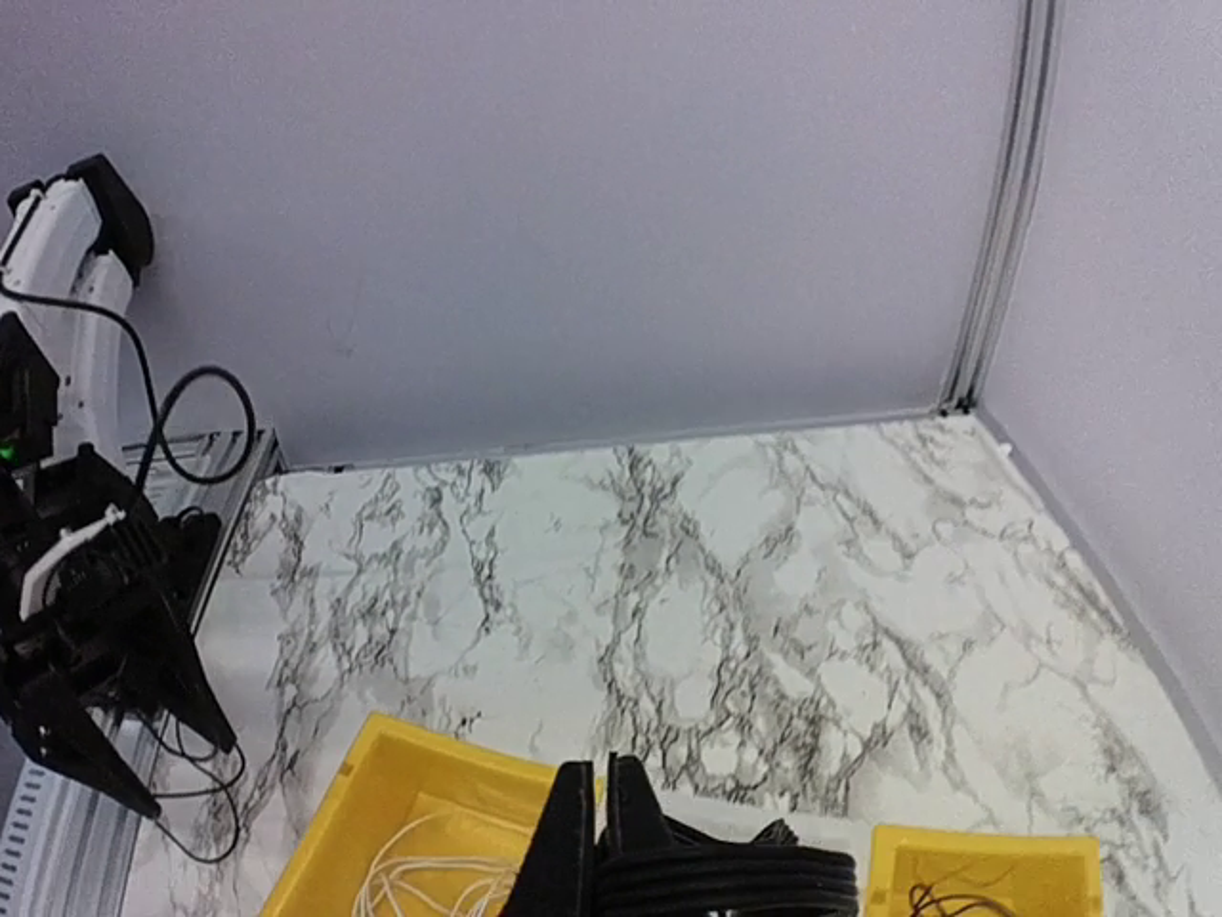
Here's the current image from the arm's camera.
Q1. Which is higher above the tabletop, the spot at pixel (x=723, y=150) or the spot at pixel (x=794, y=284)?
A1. spot at pixel (x=723, y=150)

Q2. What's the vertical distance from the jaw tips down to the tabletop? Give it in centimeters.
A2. 25.8

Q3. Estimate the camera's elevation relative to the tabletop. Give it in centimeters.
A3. 35.7

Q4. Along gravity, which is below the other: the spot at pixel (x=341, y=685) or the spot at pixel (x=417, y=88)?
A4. spot at pixel (x=341, y=685)

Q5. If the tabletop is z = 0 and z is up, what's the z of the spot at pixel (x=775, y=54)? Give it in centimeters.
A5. 31.7

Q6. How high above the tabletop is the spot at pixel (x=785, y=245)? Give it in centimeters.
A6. 15.0

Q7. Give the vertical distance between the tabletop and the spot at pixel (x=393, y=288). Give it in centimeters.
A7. 13.5

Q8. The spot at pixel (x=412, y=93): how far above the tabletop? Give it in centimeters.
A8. 30.1

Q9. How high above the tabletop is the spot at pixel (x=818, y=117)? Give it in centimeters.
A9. 26.7

